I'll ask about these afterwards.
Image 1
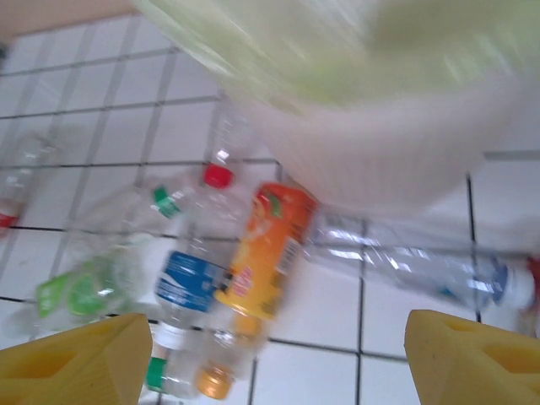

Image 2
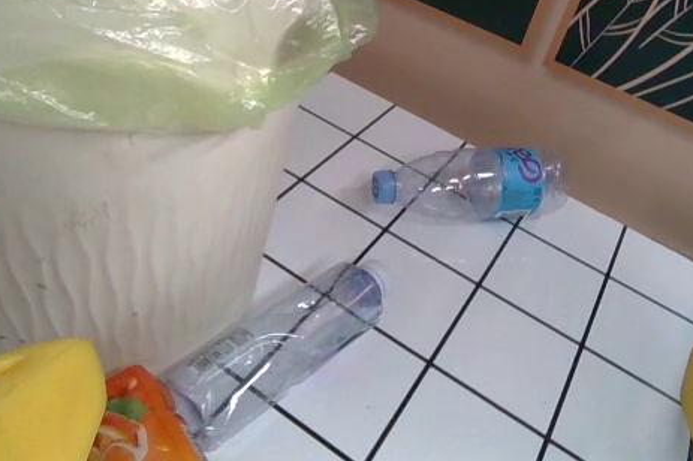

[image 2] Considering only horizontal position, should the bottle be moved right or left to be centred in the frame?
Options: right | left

left

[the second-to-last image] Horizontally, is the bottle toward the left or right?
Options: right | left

right

